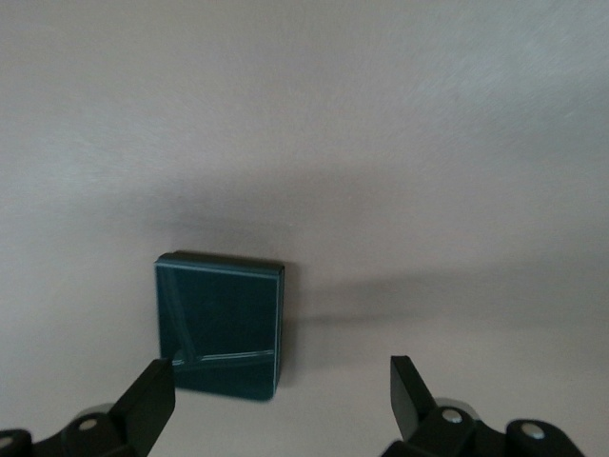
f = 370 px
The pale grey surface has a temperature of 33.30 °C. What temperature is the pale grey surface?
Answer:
33.30 °C
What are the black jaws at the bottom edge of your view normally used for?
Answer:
Gripping and holding objects
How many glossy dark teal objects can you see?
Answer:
I can see one glossy dark teal object.
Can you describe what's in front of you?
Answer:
A glossy, dark teal, roughly square object with rounded edges rests on a plain pale grey surface, left of centre. Two black gripper fingers with metal fasteners reach in from the bottom corners. Soft shadows fall across the otherwise empty surface.
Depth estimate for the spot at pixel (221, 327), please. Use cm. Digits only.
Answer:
20.4
